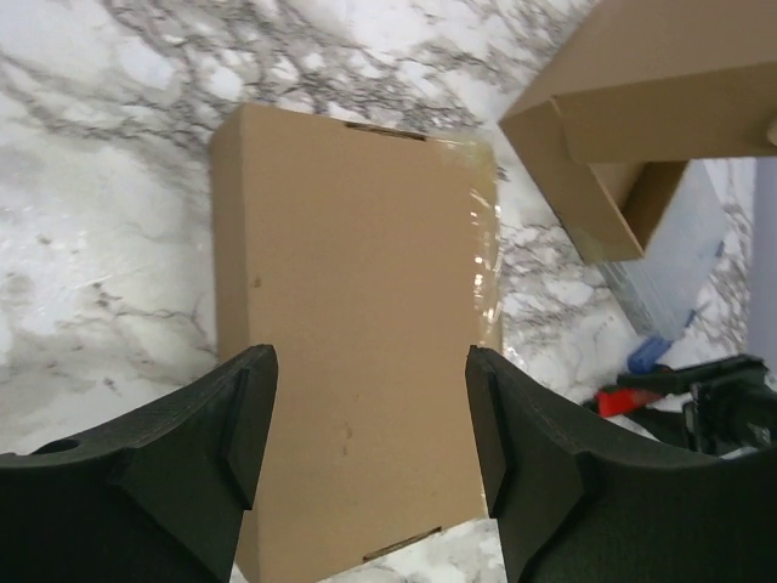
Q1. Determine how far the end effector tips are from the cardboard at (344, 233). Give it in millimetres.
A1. 138

